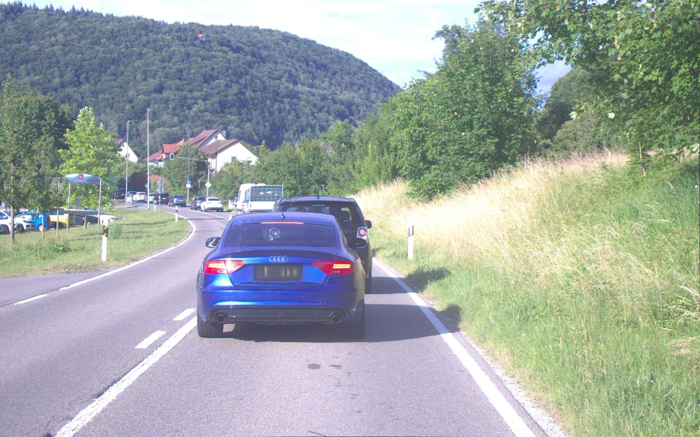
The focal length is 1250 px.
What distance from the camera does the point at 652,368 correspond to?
9.84 metres

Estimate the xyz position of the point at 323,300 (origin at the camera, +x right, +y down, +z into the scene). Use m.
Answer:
(-0.24, 0.87, 12.62)

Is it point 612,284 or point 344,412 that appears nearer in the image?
point 344,412

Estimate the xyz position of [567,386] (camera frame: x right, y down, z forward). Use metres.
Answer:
(1.61, 1.25, 9.15)

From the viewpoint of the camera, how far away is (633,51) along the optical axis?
20.7 metres

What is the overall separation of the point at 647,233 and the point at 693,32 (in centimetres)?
333

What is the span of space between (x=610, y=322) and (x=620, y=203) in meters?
14.6

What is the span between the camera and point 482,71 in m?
51.2

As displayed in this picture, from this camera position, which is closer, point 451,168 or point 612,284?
point 612,284

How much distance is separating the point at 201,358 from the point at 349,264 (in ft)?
6.41

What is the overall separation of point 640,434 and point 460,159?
45.0m

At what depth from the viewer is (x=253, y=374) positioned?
428 inches

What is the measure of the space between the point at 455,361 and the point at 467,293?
22.2 feet

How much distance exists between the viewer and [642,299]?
14.2m

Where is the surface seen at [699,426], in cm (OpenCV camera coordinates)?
(212, 127, 752)

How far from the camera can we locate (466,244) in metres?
28.8

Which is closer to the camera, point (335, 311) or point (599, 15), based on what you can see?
point (335, 311)

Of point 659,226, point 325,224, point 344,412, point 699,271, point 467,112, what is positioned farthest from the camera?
point 467,112

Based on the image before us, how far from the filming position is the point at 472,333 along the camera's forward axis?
14776mm

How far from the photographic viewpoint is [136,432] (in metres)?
8.13

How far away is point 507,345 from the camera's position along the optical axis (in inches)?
482

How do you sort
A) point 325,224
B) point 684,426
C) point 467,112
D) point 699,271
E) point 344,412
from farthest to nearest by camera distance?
point 467,112 → point 699,271 → point 325,224 → point 344,412 → point 684,426

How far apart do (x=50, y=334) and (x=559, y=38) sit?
39.7ft
